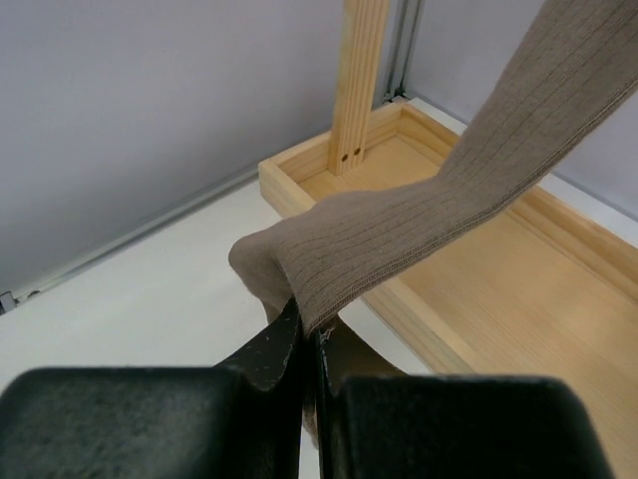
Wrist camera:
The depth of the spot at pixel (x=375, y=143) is fifty-four centimetres.
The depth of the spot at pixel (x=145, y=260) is forty-one centimetres.
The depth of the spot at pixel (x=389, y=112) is fifty-two centimetres.
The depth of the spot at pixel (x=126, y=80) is thirty-nine centimetres.
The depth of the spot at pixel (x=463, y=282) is forty-one centimetres.
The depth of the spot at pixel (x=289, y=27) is forty-eight centimetres.
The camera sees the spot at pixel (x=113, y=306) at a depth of thirty-eight centimetres.
